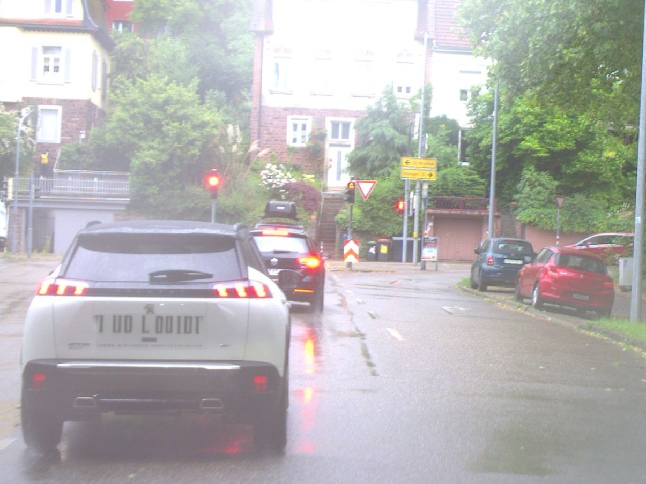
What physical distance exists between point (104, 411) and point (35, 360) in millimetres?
539

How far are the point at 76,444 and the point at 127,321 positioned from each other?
32.9 inches

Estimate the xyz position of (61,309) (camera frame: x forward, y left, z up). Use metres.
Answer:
(11.48, 1.62, -0.42)

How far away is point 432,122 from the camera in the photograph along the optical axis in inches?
3121

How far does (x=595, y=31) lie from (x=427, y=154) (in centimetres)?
3752

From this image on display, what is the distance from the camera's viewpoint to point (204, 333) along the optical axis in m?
11.3

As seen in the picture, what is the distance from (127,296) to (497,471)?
255 cm

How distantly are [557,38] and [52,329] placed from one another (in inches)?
1068

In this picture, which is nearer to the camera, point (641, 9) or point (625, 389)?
point (625, 389)

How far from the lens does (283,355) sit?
11572 mm

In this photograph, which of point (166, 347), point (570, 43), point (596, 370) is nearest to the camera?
point (166, 347)

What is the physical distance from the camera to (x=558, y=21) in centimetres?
3814

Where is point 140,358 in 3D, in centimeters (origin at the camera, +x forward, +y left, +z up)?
(1144, 113, -72)

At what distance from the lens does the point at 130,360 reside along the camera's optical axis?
11423mm

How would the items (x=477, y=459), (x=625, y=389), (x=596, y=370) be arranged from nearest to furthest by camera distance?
(x=477, y=459)
(x=625, y=389)
(x=596, y=370)

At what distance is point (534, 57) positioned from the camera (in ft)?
128

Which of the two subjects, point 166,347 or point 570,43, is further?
point 570,43

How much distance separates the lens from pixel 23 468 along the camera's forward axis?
37.3 feet

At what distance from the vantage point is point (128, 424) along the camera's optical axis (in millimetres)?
11323

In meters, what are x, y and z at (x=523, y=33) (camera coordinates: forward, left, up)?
(38.74, -4.23, 4.37)

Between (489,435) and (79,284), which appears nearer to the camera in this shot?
(79,284)

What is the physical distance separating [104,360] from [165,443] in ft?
2.11

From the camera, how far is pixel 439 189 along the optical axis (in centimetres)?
7312
